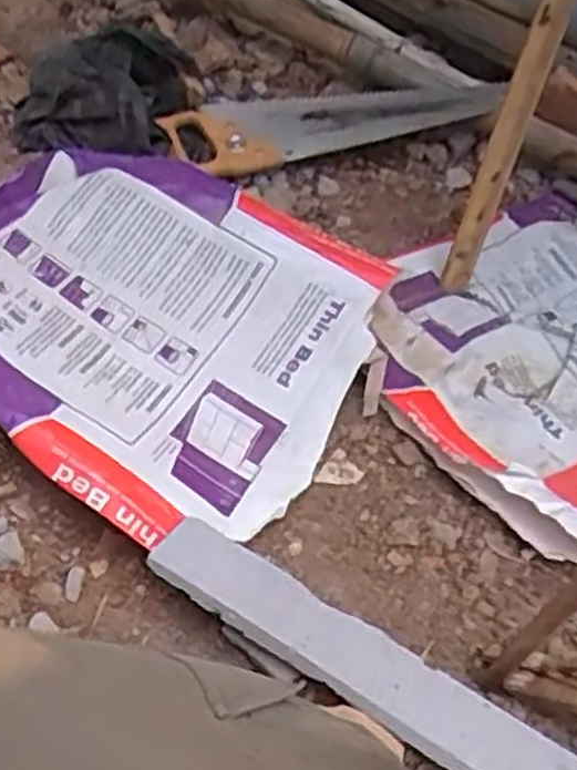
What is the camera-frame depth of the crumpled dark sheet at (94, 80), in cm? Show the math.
Opposite edges: (16, 108), (189, 107)
True span across the view ≈ 22.1 cm
Apparent span = √((189 - 16)² + (108 - 107)²) = 173 px
Focal length ≈ 870 px
Depth = focal length × true span / apparent span = 870 × 22.1 / 173 = 111.1 cm
